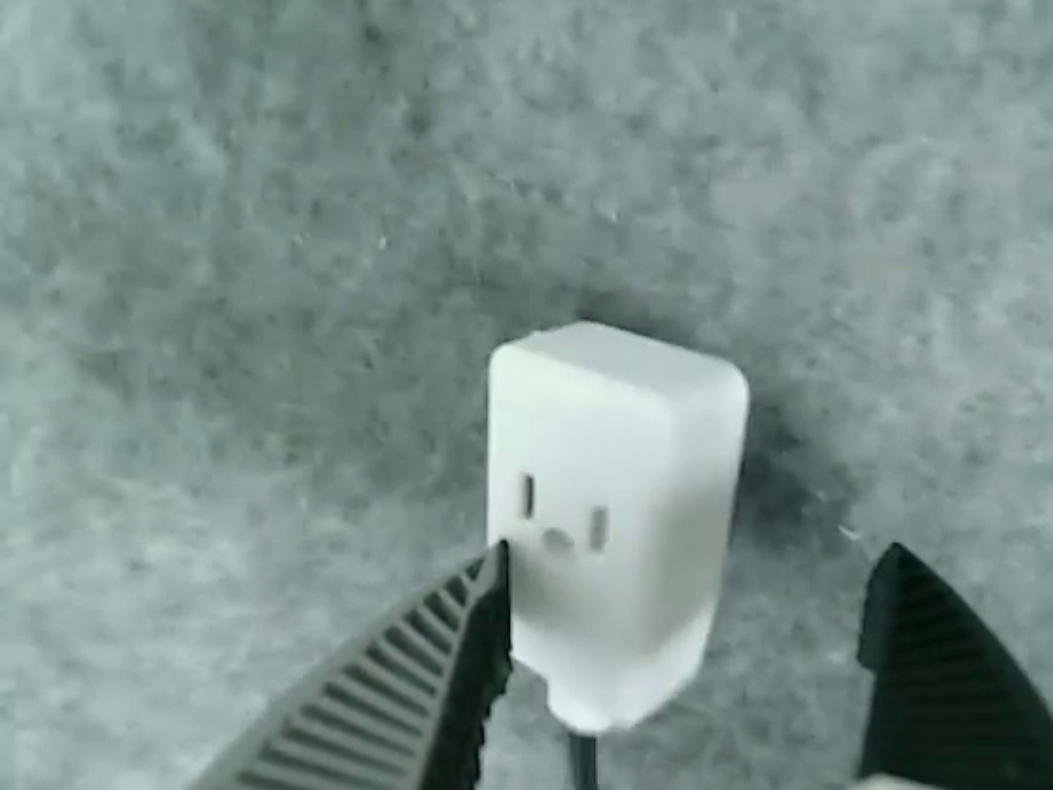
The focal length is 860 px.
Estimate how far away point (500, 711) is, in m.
0.137
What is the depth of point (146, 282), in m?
0.119
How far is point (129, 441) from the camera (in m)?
0.127
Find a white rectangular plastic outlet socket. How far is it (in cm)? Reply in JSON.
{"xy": [615, 426], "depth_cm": 9.6}
